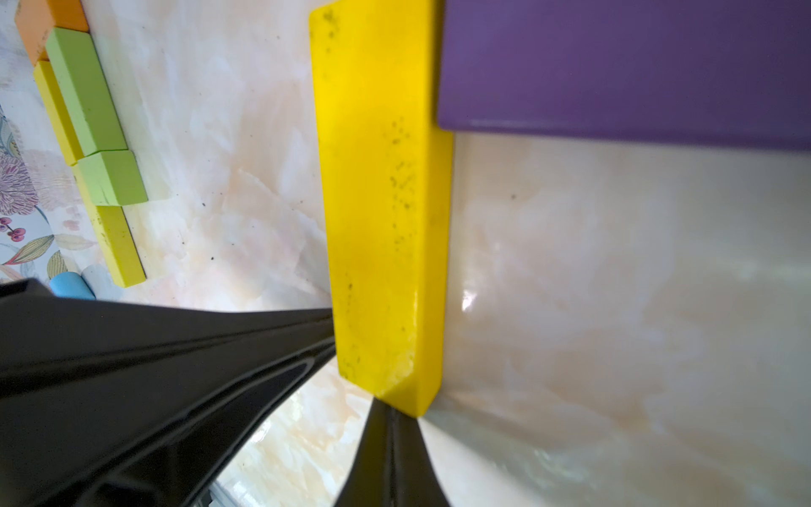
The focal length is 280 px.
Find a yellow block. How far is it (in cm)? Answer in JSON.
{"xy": [387, 152], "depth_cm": 5.8}
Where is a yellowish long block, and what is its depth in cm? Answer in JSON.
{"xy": [108, 220], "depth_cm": 20.8}
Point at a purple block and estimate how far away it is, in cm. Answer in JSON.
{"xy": [663, 71], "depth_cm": 3.5}
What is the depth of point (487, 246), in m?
0.068
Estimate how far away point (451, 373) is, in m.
0.083
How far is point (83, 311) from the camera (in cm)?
6.1
